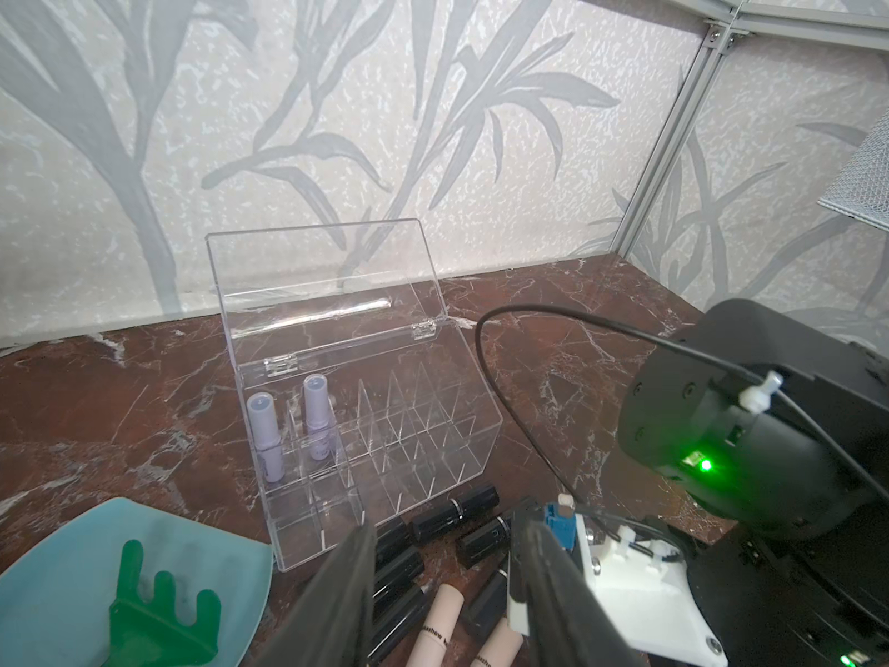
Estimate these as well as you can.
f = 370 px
Q: Suppose the green toy rake @ x=158, y=606 is slid to the right in the camera's view while the gripper stays still. Relative to the gripper, is the green toy rake @ x=158, y=606 moving toward it or away from it?
[A] away from it
[B] toward it
A: B
Q: If this photo were printed as a transparency, would the green toy rake @ x=158, y=606 appear on the left or right when viewed face-down?
[A] right
[B] left
A: A
